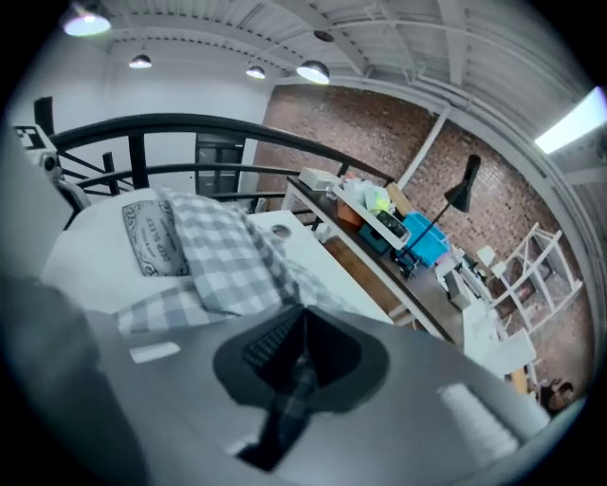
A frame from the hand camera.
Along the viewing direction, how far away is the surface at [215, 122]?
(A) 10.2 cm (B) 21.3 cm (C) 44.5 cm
C
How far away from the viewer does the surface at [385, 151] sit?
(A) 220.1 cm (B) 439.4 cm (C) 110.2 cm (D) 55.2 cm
A
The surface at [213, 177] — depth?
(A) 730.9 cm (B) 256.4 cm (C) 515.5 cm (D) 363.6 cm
C
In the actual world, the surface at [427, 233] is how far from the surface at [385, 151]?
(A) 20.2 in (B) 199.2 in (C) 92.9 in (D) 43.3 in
C
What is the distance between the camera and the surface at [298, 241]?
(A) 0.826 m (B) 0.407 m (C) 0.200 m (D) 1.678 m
B
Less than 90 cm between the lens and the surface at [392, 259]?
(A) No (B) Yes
B
